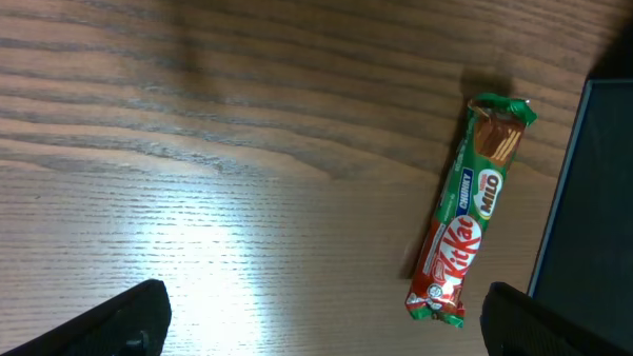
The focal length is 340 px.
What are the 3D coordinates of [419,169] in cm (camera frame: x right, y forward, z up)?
(6.2, 20.3, 0.5)

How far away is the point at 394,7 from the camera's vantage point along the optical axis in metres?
0.17

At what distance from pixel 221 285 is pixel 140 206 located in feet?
0.20

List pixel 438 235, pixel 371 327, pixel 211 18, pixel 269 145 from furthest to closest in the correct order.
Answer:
pixel 371 327 → pixel 438 235 → pixel 269 145 → pixel 211 18

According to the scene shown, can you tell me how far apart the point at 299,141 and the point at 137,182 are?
84mm

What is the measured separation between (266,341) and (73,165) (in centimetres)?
14.6

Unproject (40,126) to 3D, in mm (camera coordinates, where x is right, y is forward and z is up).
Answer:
(-126, 157, 23)

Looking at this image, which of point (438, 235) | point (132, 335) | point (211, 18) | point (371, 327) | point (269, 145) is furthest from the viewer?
point (371, 327)

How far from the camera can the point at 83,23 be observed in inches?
5.88

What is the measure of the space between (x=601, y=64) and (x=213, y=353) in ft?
0.99

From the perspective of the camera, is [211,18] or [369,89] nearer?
[211,18]

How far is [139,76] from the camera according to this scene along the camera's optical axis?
0.16 metres

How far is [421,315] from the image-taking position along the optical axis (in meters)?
0.20

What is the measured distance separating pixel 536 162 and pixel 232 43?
200mm

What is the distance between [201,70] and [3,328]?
0.549 feet

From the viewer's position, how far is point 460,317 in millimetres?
207

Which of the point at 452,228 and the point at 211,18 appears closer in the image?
the point at 211,18

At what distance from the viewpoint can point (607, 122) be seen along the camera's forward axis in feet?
0.65

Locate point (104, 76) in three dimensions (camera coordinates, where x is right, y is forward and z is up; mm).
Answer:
(-96, 156, 46)

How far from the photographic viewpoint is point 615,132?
7.67 inches

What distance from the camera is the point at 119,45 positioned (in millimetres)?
154

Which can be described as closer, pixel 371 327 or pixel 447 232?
pixel 447 232

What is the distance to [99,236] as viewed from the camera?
0.17 m
